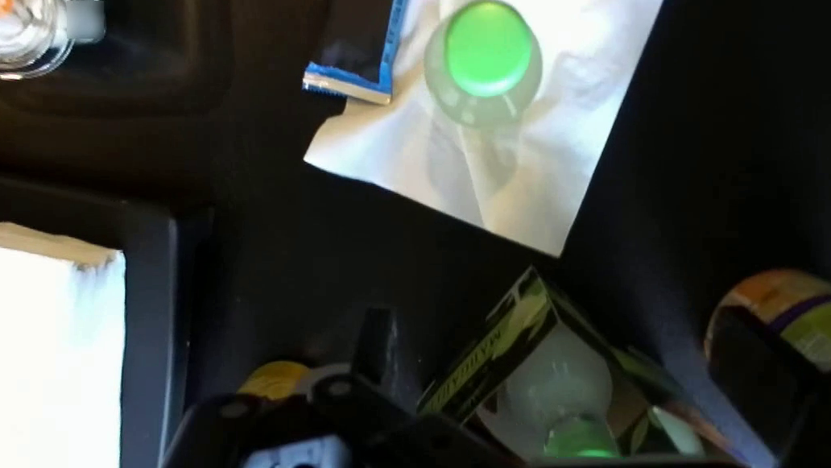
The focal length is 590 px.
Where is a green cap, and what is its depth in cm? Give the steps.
Location: (486, 34)
Edges: (489, 0), (489, 97)
Apparent size = 97 - 0 = 97 px
Real size ≈ 2.7 cm
Distance from the camera = focal length · real size / apparent size = 590 · 2.7 / 97 = 16.4 cm
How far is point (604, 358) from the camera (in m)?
0.28
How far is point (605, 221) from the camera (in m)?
0.35
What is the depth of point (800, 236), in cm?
34.4
